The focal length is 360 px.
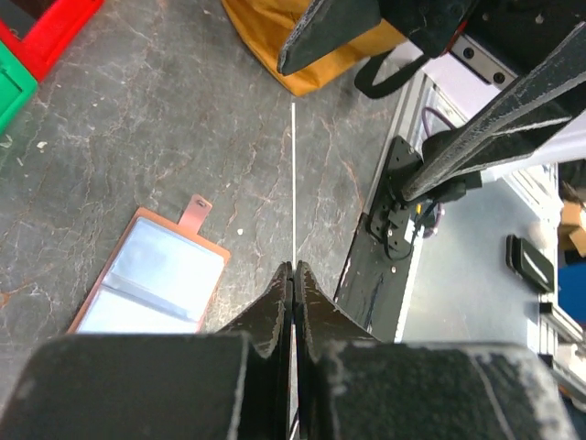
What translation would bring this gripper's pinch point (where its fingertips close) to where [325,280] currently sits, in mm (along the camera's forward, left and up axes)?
(312, -37, -56)

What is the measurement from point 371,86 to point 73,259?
44.8 cm

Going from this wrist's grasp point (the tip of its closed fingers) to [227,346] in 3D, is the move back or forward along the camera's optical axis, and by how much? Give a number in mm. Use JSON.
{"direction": "back", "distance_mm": 117}

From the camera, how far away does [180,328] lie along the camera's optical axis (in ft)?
1.117

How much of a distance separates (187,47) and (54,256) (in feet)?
0.915

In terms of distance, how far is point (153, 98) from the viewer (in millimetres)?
388

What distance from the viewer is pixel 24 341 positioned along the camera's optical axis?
280 millimetres

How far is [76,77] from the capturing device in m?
0.348

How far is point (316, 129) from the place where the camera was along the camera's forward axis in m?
0.517

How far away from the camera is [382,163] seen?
1.912ft

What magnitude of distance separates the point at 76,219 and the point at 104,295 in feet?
0.241

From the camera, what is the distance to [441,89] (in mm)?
751

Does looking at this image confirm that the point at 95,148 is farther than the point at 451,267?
No

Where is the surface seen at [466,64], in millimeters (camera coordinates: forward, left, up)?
(188, -89, 83)

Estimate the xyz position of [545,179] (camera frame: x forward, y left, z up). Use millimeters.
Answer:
(957, -665, 113)

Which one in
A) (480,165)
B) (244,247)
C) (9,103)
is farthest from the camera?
(244,247)

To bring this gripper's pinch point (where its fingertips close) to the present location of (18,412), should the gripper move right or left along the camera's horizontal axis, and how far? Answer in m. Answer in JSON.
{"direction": "left", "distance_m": 0.021}

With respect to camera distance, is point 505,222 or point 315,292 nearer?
point 315,292

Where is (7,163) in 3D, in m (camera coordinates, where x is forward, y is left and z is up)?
(0.300, 0.246, 0.049)

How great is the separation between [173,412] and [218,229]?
37.4cm

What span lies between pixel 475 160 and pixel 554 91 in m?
0.043

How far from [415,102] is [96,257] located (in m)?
0.601

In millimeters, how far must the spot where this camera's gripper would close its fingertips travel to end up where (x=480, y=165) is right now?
98

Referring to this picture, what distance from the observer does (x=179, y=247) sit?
354 millimetres

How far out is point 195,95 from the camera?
41.8 centimetres

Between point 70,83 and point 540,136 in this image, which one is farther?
point 70,83

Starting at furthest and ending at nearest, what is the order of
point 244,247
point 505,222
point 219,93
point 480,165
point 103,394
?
point 505,222 → point 219,93 → point 244,247 → point 480,165 → point 103,394
